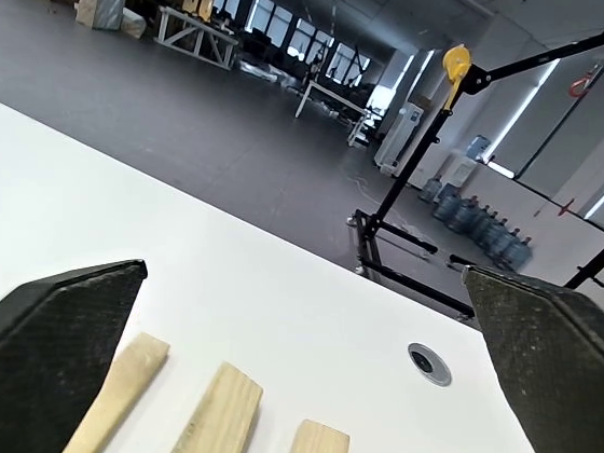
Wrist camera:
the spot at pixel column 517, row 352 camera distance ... 2.7 inches
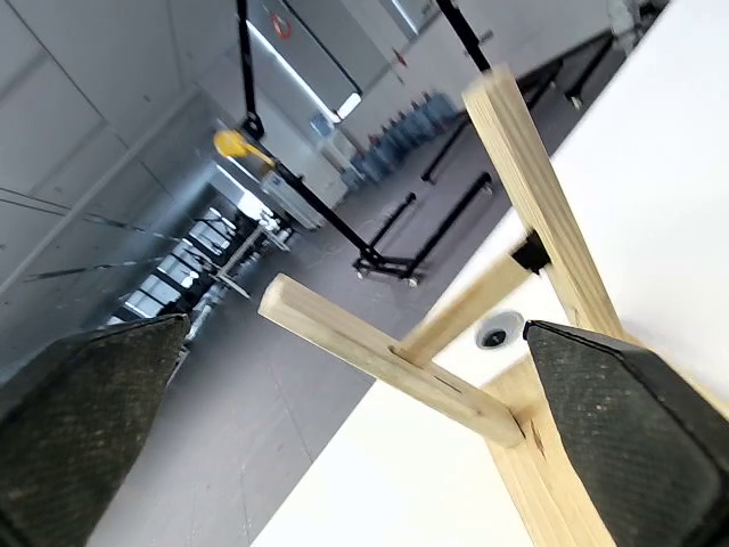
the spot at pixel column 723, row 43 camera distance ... 16.2 inches
